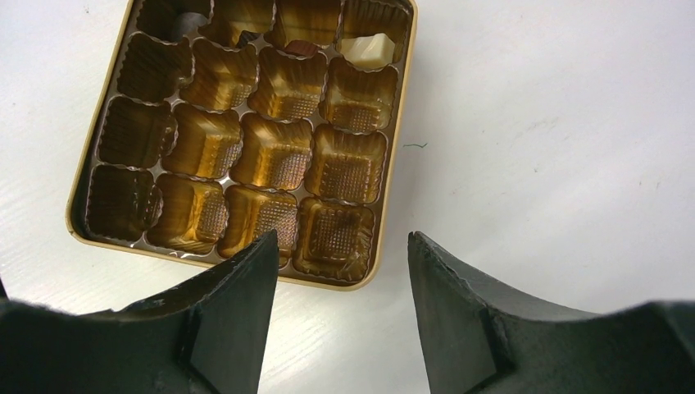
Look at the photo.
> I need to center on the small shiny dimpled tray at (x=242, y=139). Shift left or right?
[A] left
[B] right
[A]
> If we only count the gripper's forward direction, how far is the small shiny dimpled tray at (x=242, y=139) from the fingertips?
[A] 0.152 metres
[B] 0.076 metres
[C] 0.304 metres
[B]
